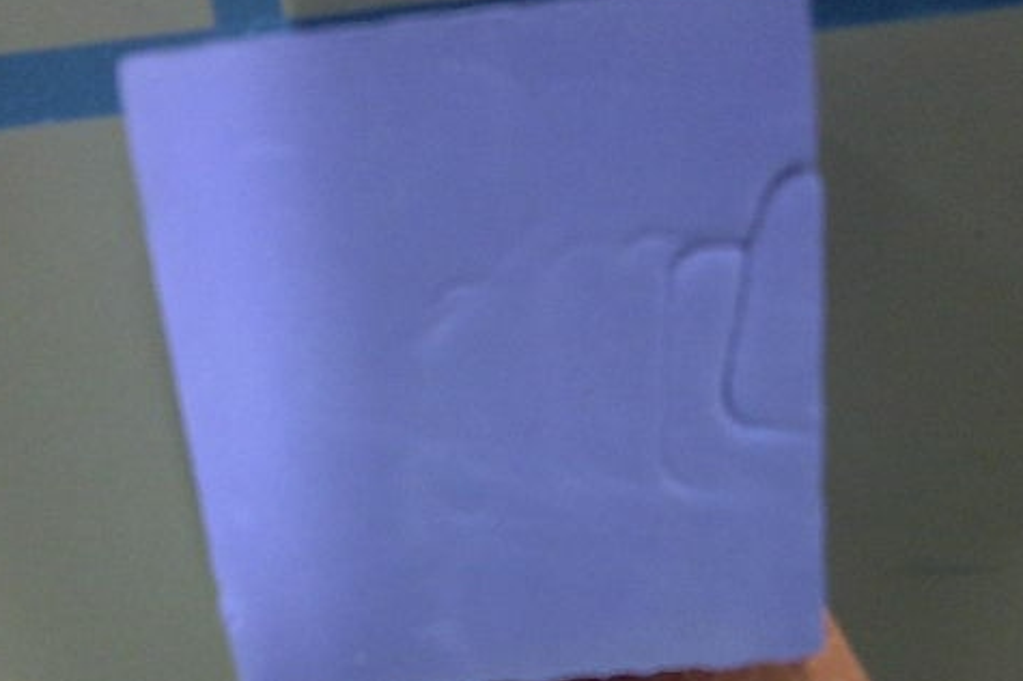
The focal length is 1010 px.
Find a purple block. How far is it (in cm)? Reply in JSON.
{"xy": [489, 255], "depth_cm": 8.8}
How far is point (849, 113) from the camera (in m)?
0.140
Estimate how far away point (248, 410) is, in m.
0.093
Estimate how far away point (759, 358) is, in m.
0.089
